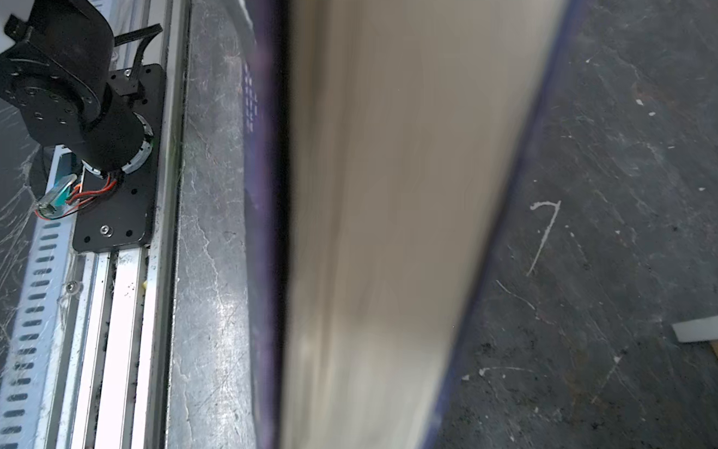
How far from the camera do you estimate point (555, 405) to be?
269 mm

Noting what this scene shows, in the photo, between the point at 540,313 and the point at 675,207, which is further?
the point at 675,207

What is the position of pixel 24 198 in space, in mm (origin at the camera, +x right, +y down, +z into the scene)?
(-339, -25, 340)

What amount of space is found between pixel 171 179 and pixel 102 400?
0.19 meters

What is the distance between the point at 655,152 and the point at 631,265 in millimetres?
104

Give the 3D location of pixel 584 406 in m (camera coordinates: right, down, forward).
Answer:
(0.154, 0.118, 0.269)

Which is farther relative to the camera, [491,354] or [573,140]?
[573,140]

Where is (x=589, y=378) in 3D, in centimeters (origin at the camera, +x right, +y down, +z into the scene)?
(16.1, 10.2, 27.5)

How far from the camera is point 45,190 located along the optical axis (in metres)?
0.34

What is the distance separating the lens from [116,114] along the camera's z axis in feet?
0.99

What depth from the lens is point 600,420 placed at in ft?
0.87

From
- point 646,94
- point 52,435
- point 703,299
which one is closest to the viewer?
point 52,435

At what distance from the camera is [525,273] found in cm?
30.3

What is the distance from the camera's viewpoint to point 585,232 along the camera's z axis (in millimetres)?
314

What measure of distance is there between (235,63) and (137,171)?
6.02 inches

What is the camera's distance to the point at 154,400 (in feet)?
0.90

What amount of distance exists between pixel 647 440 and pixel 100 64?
1.490 feet

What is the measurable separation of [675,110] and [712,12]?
0.12m

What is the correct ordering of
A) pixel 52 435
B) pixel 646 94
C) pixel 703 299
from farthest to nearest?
pixel 646 94
pixel 703 299
pixel 52 435

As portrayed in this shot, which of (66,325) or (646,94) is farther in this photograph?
(646,94)

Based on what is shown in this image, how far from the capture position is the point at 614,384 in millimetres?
274

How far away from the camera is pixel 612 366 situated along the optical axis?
278 mm

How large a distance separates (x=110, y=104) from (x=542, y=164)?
37.9cm
